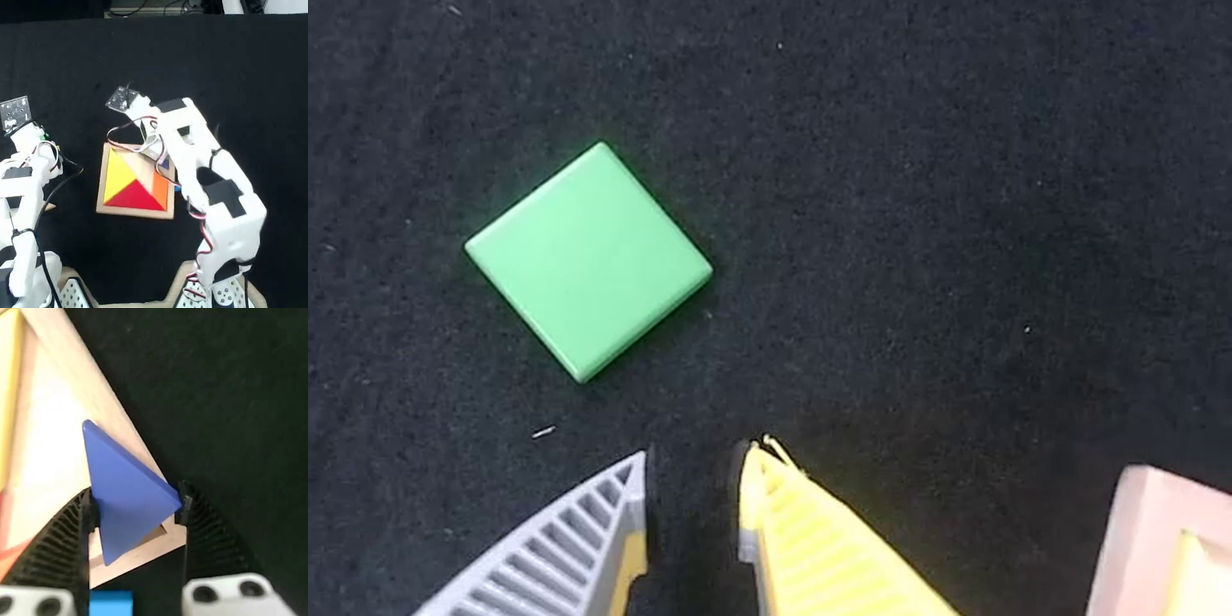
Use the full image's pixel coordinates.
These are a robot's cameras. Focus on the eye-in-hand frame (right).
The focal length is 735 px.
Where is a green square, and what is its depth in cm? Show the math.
Position in the image: (587, 260)
Endpoints: (532, 192), (649, 328)
Apparent size = √((649 - 532)² + (328 - 192)²) = 179 px
Actual size ≈ 3.4 cm
Distance from the camera = focal length · actual size / apparent size = 735 · 3.4 / 179 = 14.0 cm
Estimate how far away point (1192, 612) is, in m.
0.141
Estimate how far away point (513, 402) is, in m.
0.143
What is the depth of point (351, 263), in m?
0.143
